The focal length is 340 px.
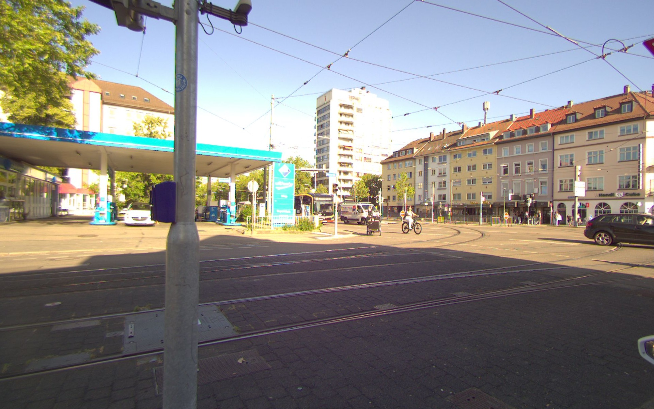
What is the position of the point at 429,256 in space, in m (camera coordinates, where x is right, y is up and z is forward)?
(2.86, -1.36, 9.63)

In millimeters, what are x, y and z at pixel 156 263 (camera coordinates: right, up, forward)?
(-3985, -1256, 7734)

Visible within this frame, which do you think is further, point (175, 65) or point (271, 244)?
point (271, 244)

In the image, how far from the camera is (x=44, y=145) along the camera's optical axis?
66.7ft

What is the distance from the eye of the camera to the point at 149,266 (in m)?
7.52

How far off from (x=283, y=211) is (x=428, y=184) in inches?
2493

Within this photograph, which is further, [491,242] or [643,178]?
[643,178]

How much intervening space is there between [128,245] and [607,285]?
14349mm

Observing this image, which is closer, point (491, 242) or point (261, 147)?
point (491, 242)

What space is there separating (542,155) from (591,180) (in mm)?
7995

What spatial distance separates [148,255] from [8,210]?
1690 cm

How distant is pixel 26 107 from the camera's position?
4077cm

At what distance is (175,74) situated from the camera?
1577 mm

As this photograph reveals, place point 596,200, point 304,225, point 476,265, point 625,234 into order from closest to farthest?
1. point 476,265
2. point 625,234
3. point 304,225
4. point 596,200

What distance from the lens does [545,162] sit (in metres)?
55.7

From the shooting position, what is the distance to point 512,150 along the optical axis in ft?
199

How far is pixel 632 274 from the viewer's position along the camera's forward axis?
7.35 m

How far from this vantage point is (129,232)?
52.9 ft

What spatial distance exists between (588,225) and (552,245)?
12.4 feet

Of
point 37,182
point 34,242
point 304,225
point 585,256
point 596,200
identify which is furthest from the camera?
point 596,200

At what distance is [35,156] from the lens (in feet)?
83.9

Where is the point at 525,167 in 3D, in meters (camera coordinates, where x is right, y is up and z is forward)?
(34.39, 6.67, 58.82)

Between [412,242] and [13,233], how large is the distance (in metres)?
16.8
